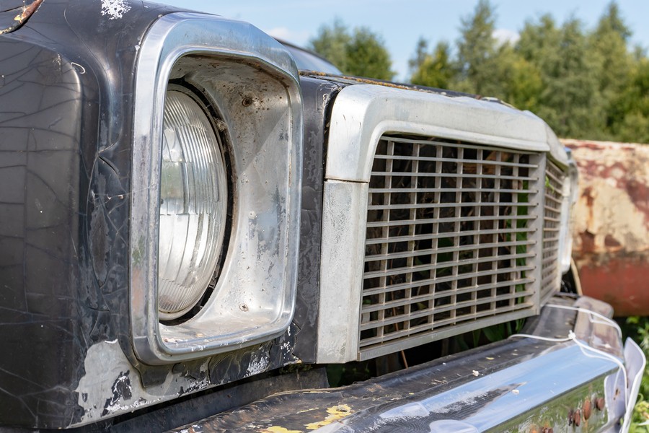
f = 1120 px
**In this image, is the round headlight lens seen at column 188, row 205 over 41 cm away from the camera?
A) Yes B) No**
A) Yes

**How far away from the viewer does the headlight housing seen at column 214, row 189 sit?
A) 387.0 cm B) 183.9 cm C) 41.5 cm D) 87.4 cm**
D) 87.4 cm

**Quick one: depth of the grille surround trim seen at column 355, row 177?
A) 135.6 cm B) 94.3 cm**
B) 94.3 cm

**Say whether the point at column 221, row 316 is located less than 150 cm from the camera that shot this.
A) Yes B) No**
A) Yes

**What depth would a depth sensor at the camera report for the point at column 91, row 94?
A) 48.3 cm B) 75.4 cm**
B) 75.4 cm

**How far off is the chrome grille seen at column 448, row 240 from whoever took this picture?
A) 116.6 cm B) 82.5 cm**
A) 116.6 cm

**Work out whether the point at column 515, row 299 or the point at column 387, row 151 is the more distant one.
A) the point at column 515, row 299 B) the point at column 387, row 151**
A) the point at column 515, row 299

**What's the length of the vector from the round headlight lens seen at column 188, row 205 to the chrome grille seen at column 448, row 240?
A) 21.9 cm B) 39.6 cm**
B) 39.6 cm

